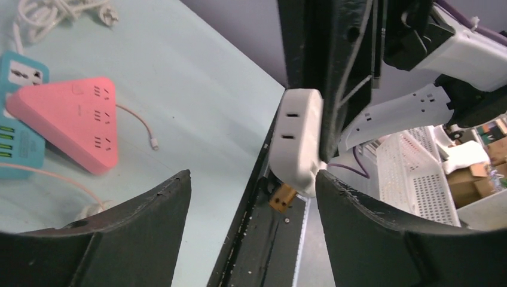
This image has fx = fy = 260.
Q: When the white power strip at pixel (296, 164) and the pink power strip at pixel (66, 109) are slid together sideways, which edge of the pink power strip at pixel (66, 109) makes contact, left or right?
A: right
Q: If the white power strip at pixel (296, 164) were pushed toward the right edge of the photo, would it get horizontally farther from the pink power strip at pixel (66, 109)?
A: yes
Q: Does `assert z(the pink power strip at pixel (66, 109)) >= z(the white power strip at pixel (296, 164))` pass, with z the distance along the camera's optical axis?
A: yes
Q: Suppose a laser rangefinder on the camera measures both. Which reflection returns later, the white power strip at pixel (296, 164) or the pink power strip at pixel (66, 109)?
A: the pink power strip
